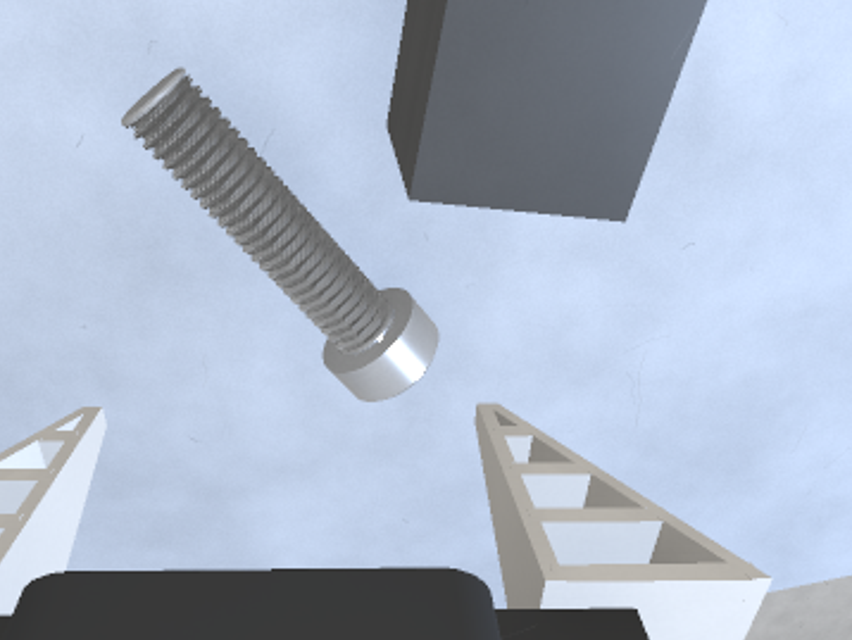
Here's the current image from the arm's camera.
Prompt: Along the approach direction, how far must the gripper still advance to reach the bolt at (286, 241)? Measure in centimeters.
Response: 4.9 cm

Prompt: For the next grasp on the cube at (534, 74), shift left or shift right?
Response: right

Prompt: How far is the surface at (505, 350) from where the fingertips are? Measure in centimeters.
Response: 10.7 cm

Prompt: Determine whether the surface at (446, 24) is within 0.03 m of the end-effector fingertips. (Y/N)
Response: N

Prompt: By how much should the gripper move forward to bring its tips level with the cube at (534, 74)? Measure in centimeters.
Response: 2.9 cm

